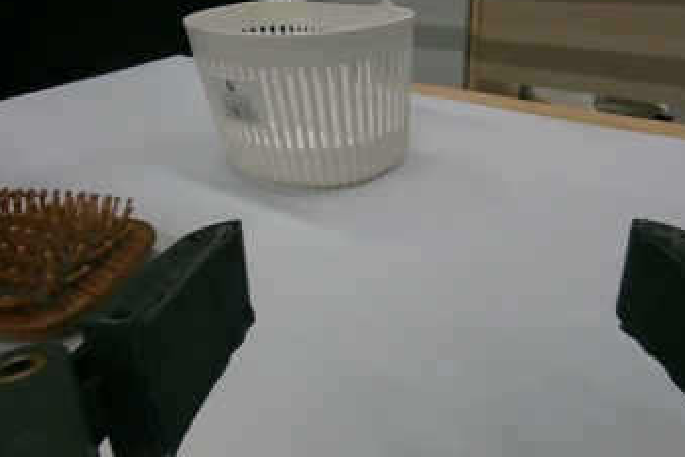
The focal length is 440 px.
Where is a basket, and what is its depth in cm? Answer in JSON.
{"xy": [305, 61], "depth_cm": 24.6}
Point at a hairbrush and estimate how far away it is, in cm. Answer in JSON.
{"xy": [59, 246], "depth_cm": 20.7}
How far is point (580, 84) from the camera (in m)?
1.35
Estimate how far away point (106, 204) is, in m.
0.24
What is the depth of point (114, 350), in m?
0.06
